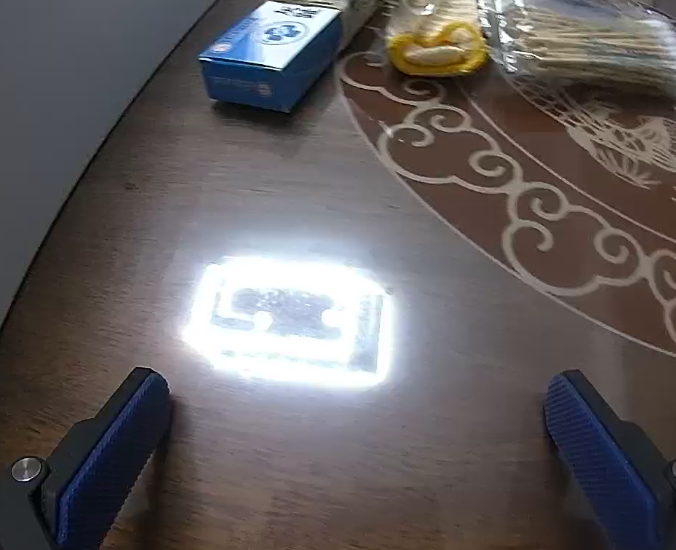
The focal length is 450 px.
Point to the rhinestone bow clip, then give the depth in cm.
There isn't a rhinestone bow clip in this view.

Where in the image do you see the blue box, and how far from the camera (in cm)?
(272, 57), 15.8cm

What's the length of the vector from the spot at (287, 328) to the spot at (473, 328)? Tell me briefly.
roughly 5.2cm

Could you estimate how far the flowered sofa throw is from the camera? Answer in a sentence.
There isn't a flowered sofa throw in this view.

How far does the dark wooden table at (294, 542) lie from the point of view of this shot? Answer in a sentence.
It's 9.5cm away.

